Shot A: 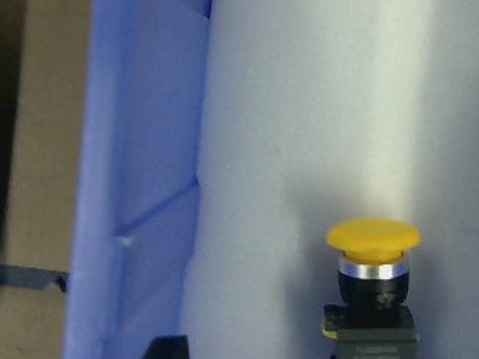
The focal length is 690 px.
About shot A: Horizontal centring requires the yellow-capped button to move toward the left.
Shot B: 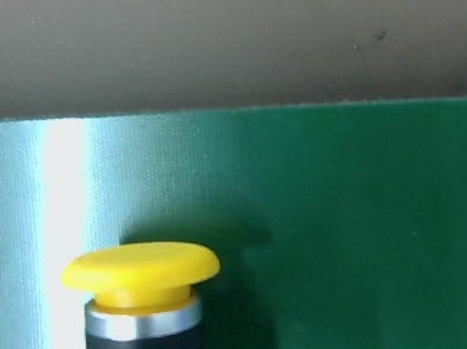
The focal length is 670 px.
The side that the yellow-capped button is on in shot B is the left.
